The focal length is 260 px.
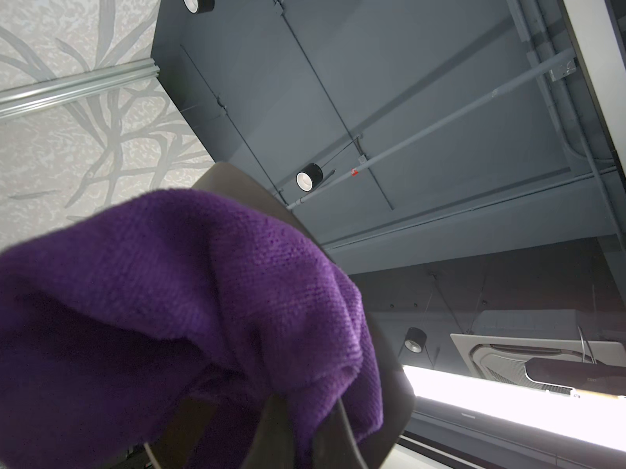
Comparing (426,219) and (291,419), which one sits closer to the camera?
(291,419)

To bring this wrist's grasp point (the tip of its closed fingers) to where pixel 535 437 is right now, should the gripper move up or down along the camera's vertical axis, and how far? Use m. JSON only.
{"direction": "down", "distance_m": 0.298}

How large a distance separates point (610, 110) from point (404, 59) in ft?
4.51

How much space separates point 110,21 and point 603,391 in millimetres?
1036

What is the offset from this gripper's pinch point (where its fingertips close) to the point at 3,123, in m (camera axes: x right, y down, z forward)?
(-0.604, -0.255, 0.395)

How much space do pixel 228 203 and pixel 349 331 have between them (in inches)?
1.77

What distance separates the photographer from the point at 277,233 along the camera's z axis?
7.0 cm

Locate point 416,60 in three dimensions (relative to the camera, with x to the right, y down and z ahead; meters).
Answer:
(0.783, -1.235, 2.015)

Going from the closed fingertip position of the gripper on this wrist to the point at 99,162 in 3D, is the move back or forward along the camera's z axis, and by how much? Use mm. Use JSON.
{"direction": "forward", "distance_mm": 486}

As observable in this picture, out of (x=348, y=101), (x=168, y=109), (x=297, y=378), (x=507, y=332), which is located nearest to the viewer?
(x=297, y=378)

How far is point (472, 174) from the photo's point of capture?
80.03 inches

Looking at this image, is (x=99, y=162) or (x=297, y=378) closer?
(x=297, y=378)

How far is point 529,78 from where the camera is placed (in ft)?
4.04

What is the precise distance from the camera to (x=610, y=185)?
1458 mm

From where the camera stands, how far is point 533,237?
1830mm

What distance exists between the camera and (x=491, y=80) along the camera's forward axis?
182.2 cm

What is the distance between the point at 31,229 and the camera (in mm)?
491

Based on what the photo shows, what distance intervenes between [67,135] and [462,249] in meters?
2.42

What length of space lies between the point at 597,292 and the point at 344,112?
94.26 inches

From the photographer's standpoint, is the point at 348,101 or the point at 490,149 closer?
the point at 490,149

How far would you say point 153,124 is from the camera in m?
0.67

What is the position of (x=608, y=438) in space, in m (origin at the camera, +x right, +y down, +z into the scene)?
(0.466, 0.302, 0.434)

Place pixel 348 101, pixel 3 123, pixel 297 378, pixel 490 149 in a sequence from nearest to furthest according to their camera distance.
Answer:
pixel 297 378 < pixel 3 123 < pixel 490 149 < pixel 348 101

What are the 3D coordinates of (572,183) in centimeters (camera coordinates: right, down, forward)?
(149.8, -27.4, 157.4)

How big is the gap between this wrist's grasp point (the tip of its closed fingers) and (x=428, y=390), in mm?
738

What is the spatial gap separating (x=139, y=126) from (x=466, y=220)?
2.14 metres

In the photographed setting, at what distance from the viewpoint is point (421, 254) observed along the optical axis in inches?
96.62
